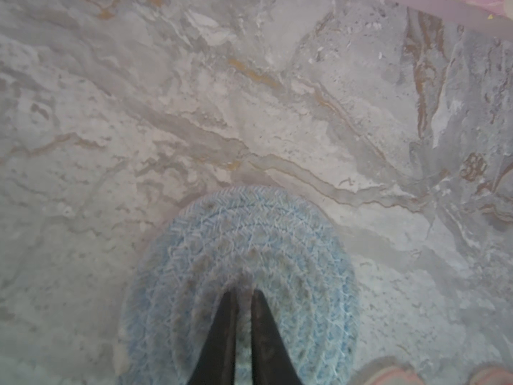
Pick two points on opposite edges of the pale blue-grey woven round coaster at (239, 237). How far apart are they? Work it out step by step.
Real size ~ 10.4 cm
Edges: (129, 285), (355, 285)
Size in the image = 355 - 129 = 226 px
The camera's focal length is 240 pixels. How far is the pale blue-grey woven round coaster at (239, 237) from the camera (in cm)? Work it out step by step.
Depth = focal length * real size / size in the image = 240 * 10.4 / 226 = 11.0 cm
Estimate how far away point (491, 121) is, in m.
0.163
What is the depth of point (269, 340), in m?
0.068
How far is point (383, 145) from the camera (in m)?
0.135
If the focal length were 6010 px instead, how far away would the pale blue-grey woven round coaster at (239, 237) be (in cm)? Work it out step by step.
Depth = focal length * real size / size in the image = 6010 * 10.4 / 226 = 276.6 cm
